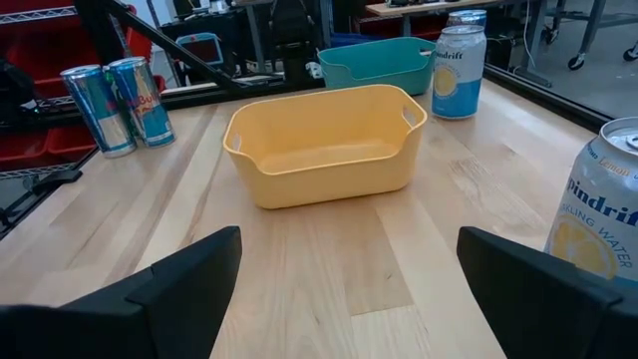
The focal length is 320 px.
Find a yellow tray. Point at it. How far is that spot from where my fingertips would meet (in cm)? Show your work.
Where the fingertips would meet: pixel (351, 235), depth ≈ 10.9 cm
Yellow tray: pixel (324, 145), depth ≈ 43.6 cm
Forward = object depth - fingertip depth = 43.6 - 10.9 = 32.7 cm
Right of the fingertips ≈ -0.5 cm
Down from the fingertips ≈ -6.7 cm
Distance = √(forward² + right² + down²) = √(32.7² + (-0.5)² + (-6.7)²) = 33.4 cm
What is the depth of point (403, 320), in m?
0.225
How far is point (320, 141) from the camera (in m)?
0.434
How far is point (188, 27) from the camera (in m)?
2.585
